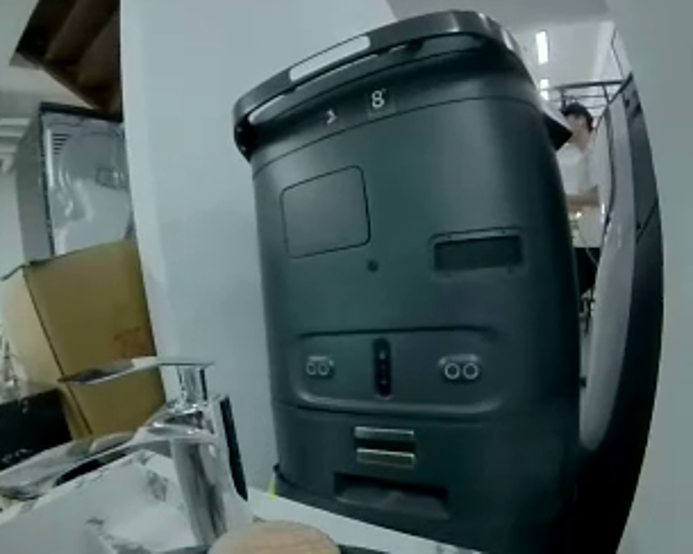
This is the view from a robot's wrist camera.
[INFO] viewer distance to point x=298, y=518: 0.212 m
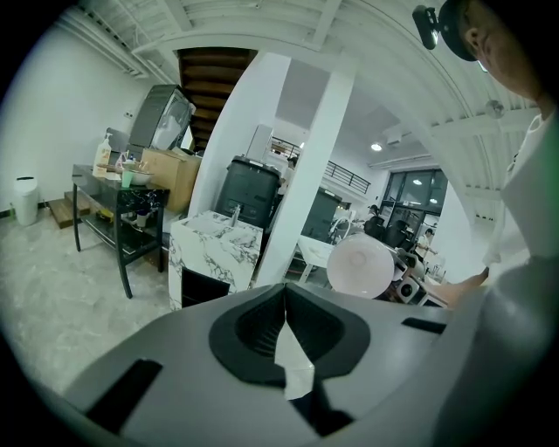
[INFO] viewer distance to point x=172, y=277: 0.594 m
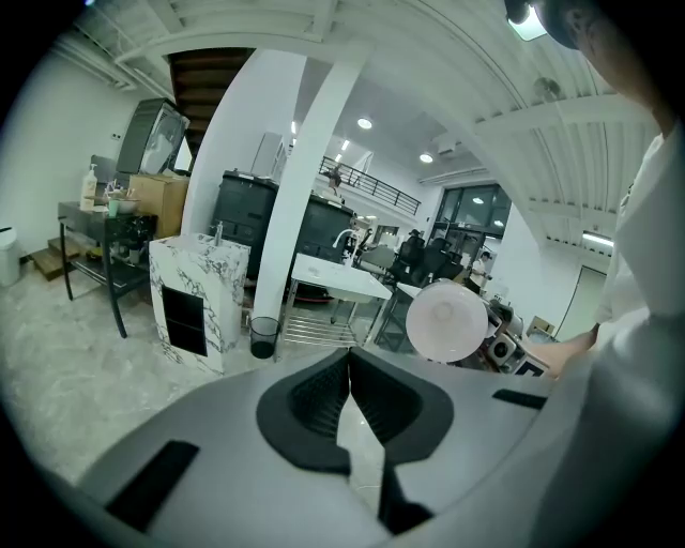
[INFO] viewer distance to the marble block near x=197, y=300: 0.664 m
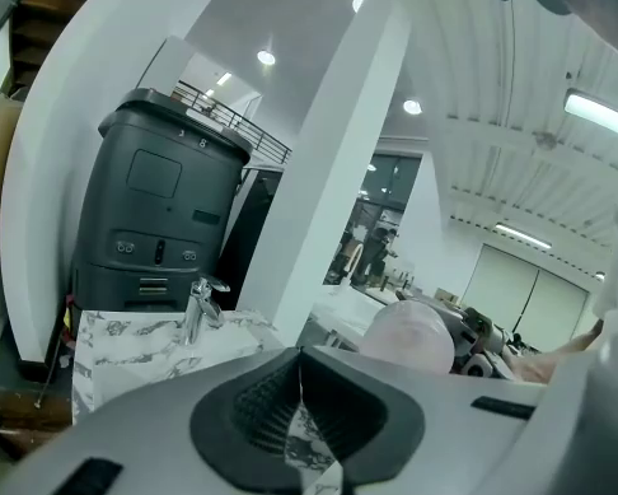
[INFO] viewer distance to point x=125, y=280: 0.484 m
